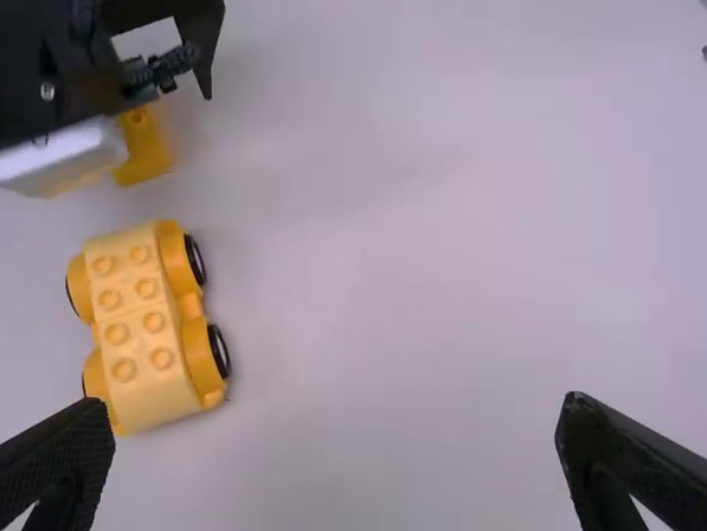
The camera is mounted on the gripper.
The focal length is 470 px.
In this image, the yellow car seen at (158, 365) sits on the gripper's left.
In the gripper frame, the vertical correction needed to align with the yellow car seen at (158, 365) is 5.2 cm down.
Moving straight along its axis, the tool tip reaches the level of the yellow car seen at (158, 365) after 8.0 cm.
